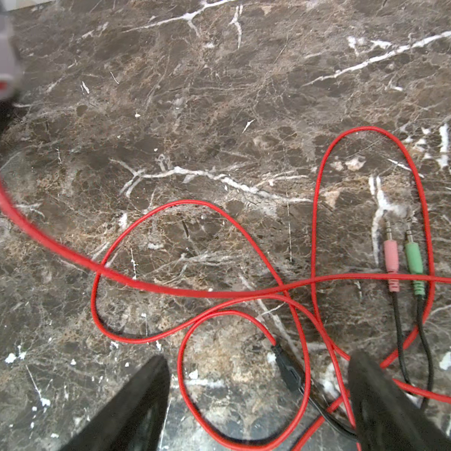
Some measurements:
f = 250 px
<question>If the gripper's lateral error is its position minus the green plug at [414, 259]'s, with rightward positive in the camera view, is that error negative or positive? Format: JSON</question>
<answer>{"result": "negative"}</answer>
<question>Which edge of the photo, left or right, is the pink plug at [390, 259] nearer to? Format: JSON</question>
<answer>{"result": "right"}</answer>
